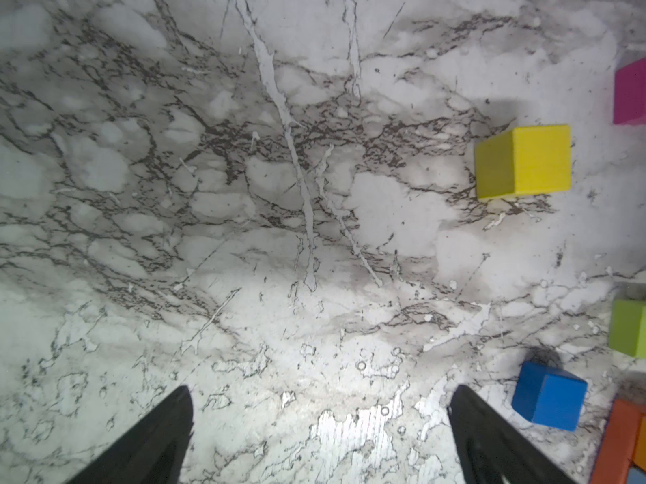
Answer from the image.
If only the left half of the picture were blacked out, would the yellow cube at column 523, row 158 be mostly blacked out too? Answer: no
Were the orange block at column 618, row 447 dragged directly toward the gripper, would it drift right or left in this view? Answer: left
